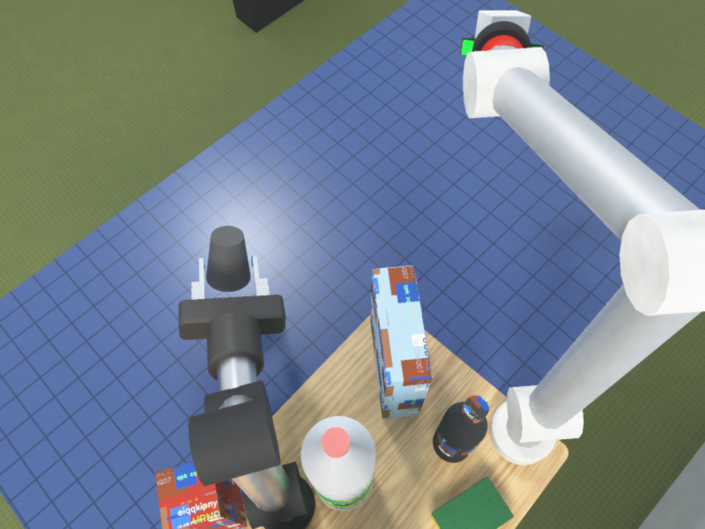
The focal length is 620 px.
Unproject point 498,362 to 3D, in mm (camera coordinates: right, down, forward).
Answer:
(238, 161, 1015)

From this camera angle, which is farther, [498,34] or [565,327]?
[565,327]

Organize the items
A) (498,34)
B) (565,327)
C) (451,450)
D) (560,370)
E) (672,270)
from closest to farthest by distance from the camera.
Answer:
(672,270) → (560,370) → (498,34) → (451,450) → (565,327)

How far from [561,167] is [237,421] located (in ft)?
1.216

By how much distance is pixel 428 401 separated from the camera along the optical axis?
3.238ft

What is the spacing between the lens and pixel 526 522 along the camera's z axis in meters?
1.616

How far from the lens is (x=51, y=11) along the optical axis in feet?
8.111

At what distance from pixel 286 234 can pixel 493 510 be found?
0.571 metres

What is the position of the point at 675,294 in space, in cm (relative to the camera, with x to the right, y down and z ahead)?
(21.9, 2.1, 42.0)

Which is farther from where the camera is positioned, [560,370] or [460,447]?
[460,447]

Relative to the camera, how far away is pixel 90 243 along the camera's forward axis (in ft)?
3.689

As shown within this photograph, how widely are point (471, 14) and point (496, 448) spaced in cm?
93.0

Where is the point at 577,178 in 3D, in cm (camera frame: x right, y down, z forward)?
(19.5, -7.4, 53.8)

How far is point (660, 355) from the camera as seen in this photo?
1.808 m

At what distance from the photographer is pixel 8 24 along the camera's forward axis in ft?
8.017

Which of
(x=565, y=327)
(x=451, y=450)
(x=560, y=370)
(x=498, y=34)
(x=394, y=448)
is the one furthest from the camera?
(x=565, y=327)

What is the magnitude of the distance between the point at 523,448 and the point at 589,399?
0.888 ft

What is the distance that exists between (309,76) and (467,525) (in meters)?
0.901

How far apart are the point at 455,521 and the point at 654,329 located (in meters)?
0.506

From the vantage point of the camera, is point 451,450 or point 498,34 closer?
point 498,34

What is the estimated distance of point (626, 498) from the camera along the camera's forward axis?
1638mm

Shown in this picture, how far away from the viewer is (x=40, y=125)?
2.218m

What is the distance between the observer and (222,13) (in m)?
2.451
